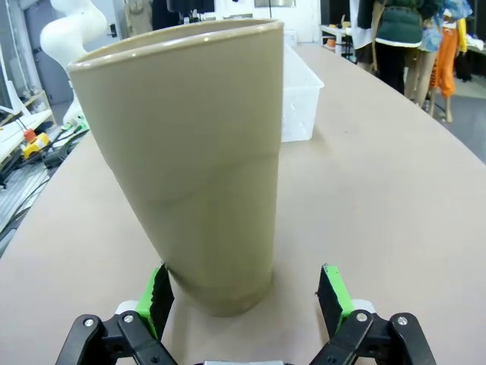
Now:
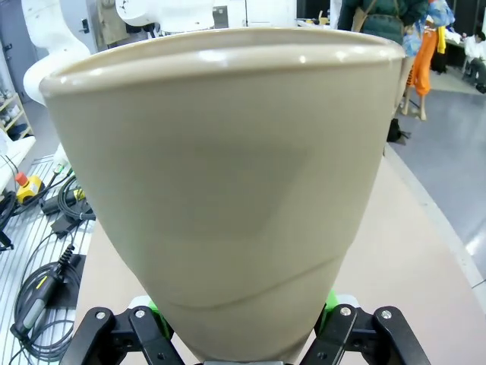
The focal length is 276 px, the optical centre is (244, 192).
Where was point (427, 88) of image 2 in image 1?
[452, 89]
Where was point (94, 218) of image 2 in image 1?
hidden
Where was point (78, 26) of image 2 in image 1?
[106, 29]
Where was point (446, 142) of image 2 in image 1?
[473, 143]
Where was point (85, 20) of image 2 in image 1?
[113, 25]
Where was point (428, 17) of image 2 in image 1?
[446, 10]
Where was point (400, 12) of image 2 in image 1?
[417, 4]
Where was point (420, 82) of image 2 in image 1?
[444, 82]
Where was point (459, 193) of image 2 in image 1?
out of view
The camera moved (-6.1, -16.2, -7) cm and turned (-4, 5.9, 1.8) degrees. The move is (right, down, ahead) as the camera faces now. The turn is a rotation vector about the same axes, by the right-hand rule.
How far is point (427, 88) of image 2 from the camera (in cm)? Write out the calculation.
In image 1: (452, 89)
Lens distortion: too large to triangulate
Depth ≈ 213.5 cm
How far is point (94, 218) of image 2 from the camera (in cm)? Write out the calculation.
In image 1: hidden, so can't triangulate
Depth ≈ 62.0 cm
